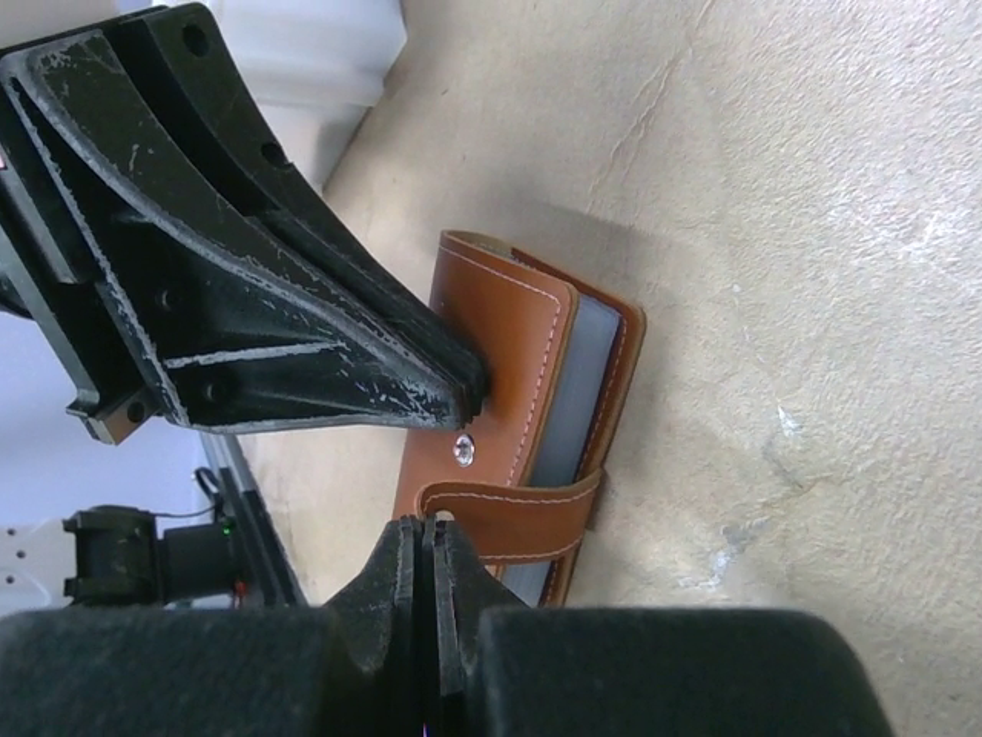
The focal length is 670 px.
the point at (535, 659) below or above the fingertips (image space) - Below
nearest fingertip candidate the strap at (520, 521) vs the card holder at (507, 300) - The strap
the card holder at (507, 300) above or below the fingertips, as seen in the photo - Above
